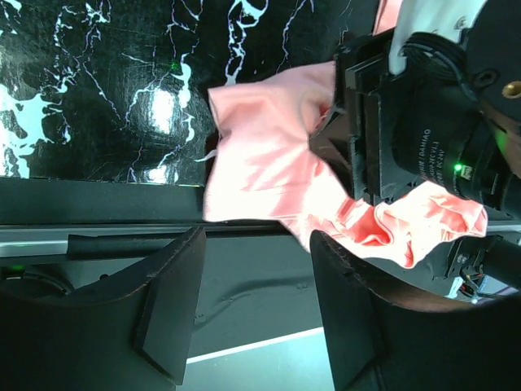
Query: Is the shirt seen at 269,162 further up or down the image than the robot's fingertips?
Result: up
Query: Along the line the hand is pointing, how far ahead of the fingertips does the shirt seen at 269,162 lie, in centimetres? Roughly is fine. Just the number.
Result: 11
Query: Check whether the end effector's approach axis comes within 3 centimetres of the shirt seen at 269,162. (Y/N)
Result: N
